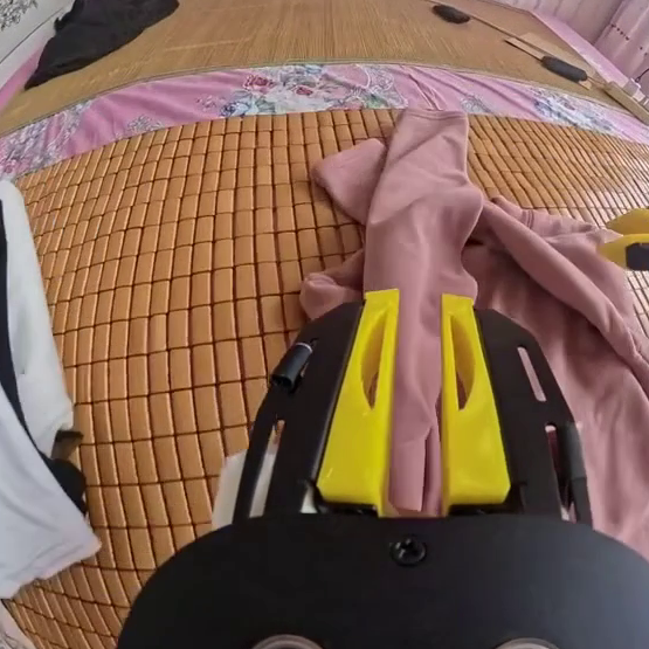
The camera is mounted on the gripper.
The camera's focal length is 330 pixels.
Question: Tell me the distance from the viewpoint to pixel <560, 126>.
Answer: 469 mm

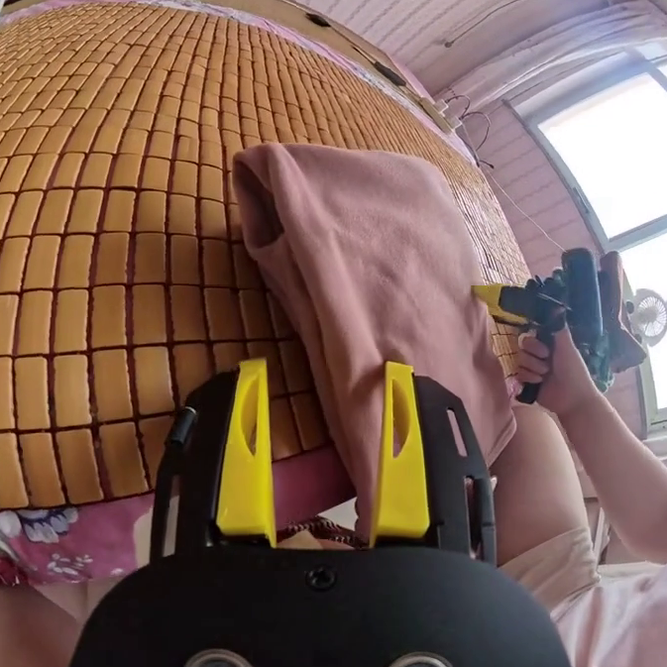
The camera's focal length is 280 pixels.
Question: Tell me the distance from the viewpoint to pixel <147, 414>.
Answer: 123 mm

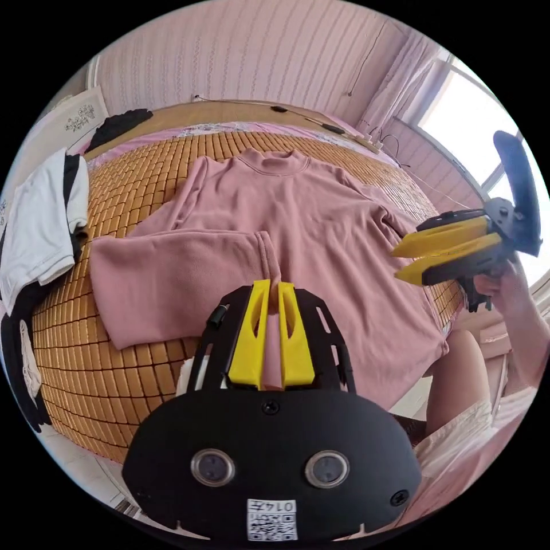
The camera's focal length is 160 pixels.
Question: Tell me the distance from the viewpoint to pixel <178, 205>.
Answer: 217 mm

